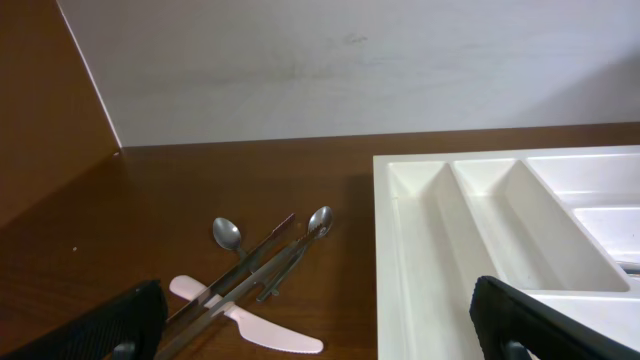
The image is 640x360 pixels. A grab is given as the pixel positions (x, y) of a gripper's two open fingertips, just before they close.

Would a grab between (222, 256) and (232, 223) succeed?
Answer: Yes

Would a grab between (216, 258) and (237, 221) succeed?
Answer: Yes

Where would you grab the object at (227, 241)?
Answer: [[210, 237], [248, 238]]

